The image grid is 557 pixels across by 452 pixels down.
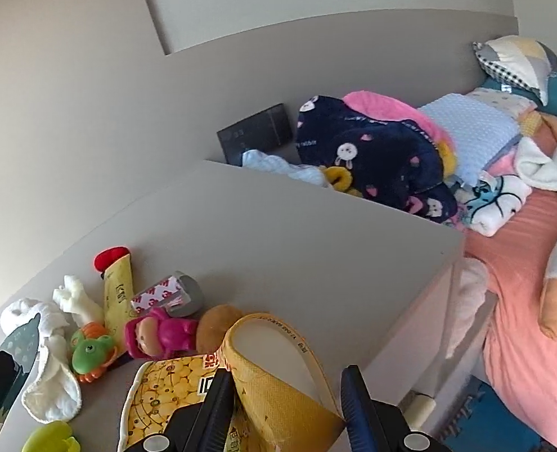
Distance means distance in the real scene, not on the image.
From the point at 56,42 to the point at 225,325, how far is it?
503 millimetres

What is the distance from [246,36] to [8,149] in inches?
18.47

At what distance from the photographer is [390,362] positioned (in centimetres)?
26.0

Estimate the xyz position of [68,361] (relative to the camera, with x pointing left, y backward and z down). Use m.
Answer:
(0.203, -0.266, 0.119)

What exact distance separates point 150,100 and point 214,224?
0.284m

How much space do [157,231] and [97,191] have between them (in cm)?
17.0

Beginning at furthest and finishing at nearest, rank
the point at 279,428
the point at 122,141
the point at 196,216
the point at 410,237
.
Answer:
the point at 122,141 → the point at 196,216 → the point at 410,237 → the point at 279,428

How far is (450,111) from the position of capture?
84.5 centimetres

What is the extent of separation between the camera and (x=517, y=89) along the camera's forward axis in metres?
1.242

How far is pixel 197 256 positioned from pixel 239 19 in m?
0.497

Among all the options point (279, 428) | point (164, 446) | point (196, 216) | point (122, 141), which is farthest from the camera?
point (122, 141)

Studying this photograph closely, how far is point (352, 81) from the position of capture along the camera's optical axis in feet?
2.751

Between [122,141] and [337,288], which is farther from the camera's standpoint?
[122,141]

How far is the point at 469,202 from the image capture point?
2.210 feet

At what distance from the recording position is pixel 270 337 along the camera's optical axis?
0.404 ft

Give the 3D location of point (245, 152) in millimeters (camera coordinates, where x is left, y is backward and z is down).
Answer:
(67, -686, -151)

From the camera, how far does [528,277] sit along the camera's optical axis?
54.3 cm

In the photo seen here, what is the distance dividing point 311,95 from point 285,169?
242 millimetres

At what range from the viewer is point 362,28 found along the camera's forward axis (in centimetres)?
80.5

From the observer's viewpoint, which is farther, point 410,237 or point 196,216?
point 196,216

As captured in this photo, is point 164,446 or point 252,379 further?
point 252,379

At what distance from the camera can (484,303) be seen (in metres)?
0.574

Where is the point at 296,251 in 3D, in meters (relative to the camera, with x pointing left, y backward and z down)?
(-0.017, -0.333, 0.025)
